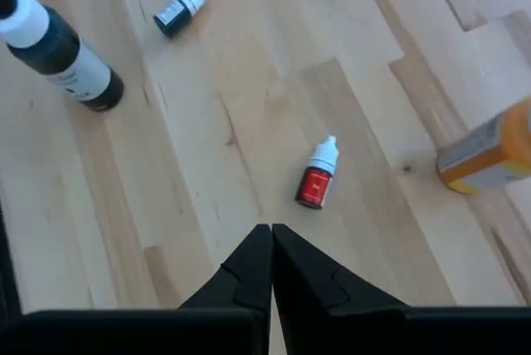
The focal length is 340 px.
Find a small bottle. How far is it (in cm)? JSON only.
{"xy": [521, 146], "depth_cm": 14.6}
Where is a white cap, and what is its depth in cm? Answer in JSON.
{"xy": [325, 155], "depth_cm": 21.5}
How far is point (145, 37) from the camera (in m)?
0.268
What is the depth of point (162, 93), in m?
0.257
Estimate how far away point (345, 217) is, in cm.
22.3
